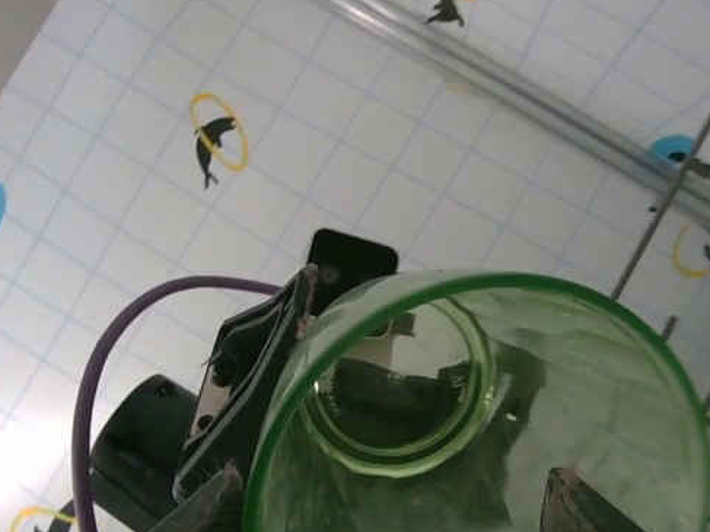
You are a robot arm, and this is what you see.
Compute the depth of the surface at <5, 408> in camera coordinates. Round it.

around 0.75 m

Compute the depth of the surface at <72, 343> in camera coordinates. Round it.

around 0.75 m

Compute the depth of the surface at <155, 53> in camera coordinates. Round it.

around 0.77 m

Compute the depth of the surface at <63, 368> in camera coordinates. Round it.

around 0.75 m

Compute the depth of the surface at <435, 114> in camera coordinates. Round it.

around 0.74 m

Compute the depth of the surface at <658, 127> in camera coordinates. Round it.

around 0.64 m

